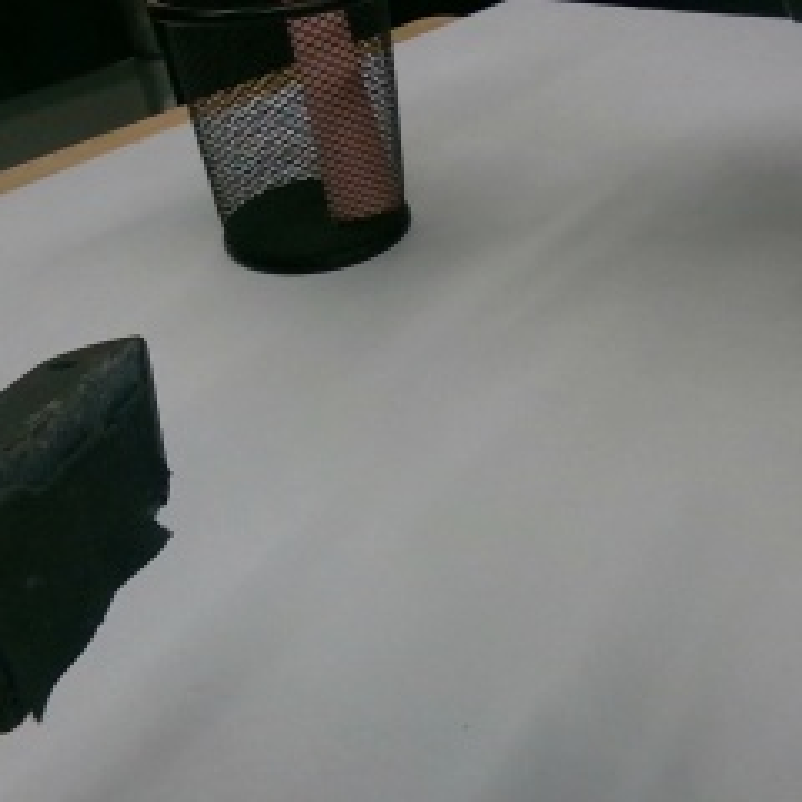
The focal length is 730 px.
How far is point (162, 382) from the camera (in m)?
0.25
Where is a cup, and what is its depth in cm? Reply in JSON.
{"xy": [299, 152], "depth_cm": 27.1}
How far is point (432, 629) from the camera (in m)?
0.17
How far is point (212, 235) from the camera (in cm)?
33.5
